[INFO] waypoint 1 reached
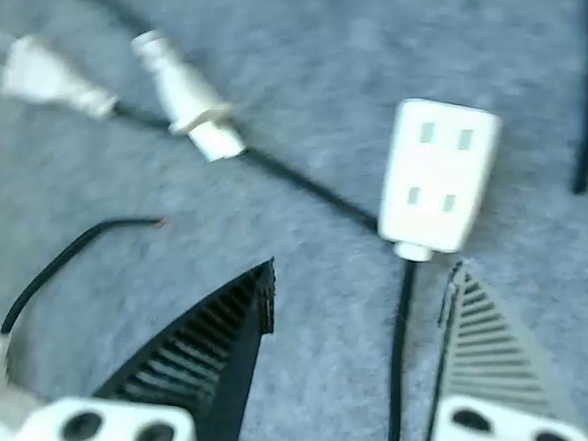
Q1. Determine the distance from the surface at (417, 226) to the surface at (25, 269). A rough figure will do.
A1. 7 in

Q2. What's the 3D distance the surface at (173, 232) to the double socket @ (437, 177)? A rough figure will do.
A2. 4 in

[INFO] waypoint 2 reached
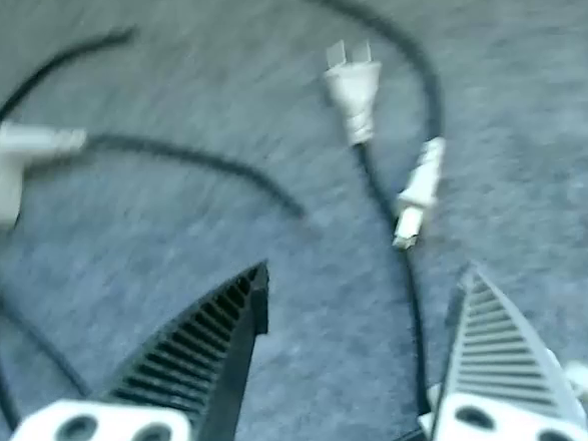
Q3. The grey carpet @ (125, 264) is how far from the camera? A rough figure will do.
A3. 9 in

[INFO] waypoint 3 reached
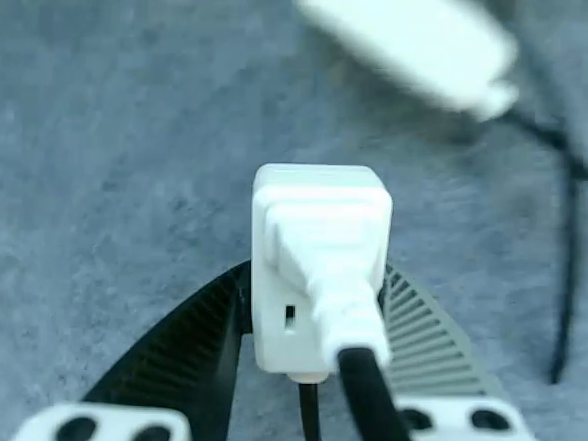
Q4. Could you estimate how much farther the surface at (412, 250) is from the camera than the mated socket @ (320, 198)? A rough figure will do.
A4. 2 in

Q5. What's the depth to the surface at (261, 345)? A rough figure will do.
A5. 5 in

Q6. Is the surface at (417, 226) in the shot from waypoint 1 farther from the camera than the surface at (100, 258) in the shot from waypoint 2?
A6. No

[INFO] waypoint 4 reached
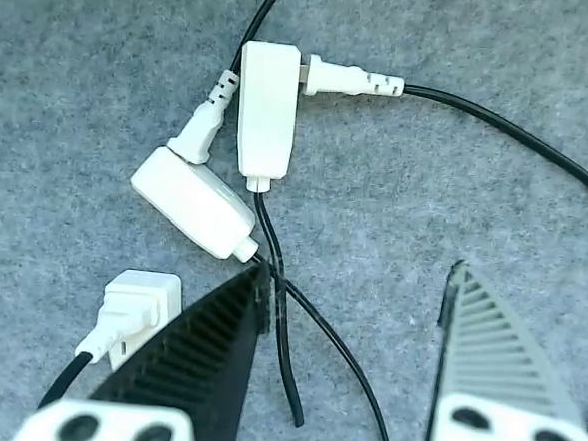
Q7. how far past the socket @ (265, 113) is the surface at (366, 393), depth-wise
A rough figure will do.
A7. 2 in

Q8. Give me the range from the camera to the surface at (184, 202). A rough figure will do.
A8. 7 in

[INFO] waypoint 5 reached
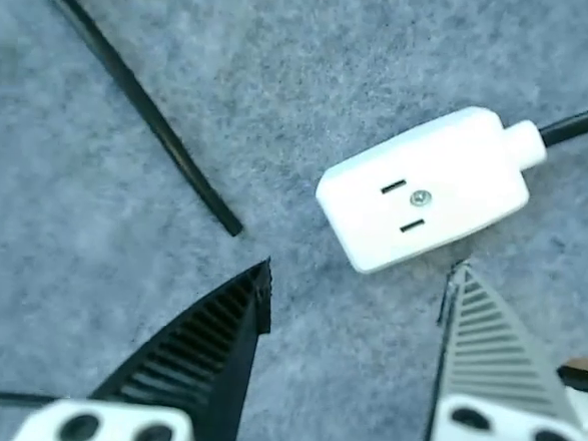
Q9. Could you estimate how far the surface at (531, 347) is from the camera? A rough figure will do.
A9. 4 in

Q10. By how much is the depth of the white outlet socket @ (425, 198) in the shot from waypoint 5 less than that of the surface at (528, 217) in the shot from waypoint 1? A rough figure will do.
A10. 2 in

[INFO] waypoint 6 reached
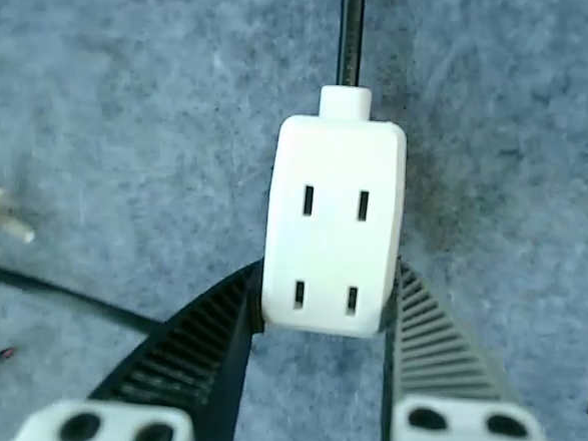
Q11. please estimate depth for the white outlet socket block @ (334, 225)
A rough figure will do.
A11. 4 in

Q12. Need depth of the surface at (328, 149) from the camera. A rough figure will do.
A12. 4 in

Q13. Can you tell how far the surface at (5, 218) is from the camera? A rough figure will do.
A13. 6 in

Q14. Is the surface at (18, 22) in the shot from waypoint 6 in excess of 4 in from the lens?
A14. Yes

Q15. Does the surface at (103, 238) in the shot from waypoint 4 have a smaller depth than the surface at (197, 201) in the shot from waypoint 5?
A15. No

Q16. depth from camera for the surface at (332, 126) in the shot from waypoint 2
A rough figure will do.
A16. 9 in

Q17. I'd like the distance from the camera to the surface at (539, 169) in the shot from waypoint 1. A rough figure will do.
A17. 6 in

